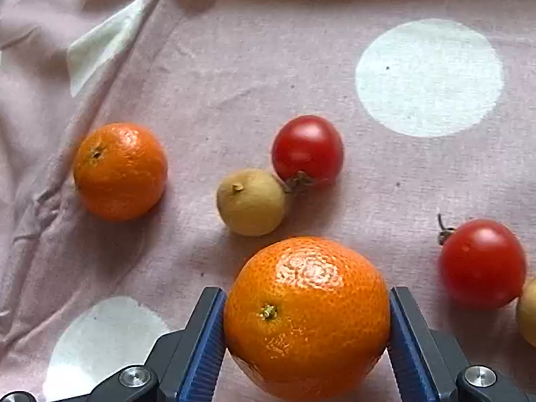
Q: Someone sees this photo reflected in a mirror. Which half, left or right, should they look at to find the smaller orange located at 118,168? Format: JSON
A: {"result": "right"}
Q: Which vertical line of a 3x3 composition grid lies farther from the smaller orange located at 118,168: left or right? Format: JSON
A: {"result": "right"}
Q: If this photo were turned upside down, which would then appear higher in it: the smaller orange located at 118,168 or the large orange located at 308,304? Format: JSON
A: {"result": "the large orange"}
Q: Which side of the photo, bottom or top, should a crop start from so that the large orange located at 308,304 disappears before the smaller orange located at 118,168? Format: JSON
A: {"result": "bottom"}
Q: If depth is the z coordinate along the optical axis, pointing away from the lens, is the depth of the smaller orange located at 118,168 lower than that of the large orange located at 308,304? Format: JSON
A: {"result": "no"}
